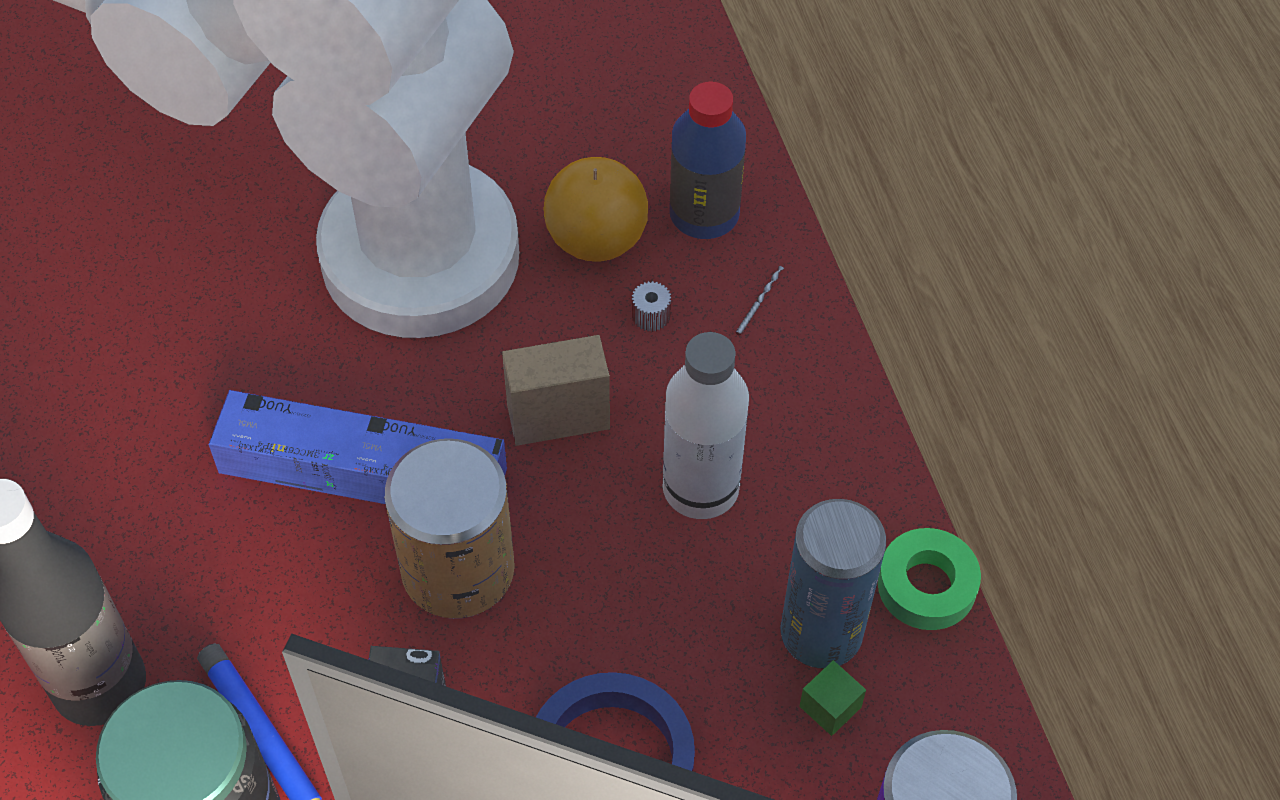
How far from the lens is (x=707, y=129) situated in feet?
4.28

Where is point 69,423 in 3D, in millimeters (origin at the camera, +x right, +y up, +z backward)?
(-391, -16, -1302)

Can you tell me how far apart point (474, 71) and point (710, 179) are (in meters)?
0.21

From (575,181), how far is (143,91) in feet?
1.00

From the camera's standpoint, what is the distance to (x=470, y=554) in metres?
1.15

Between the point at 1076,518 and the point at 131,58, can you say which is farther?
the point at 1076,518

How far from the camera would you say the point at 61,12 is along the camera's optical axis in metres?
1.51

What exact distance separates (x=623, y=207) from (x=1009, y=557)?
1109 mm

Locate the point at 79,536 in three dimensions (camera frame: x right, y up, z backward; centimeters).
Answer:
(-37.1, -9.0, -125.5)

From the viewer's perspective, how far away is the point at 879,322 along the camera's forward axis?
246.9cm

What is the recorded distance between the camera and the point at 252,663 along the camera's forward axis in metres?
1.21

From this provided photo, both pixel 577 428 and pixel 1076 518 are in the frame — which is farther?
pixel 1076 518

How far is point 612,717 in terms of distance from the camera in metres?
1.19

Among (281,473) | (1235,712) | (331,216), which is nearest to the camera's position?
(281,473)

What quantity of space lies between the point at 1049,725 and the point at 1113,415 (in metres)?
0.44

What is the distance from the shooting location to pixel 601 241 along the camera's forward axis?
1.33 metres

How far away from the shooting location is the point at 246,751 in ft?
3.43
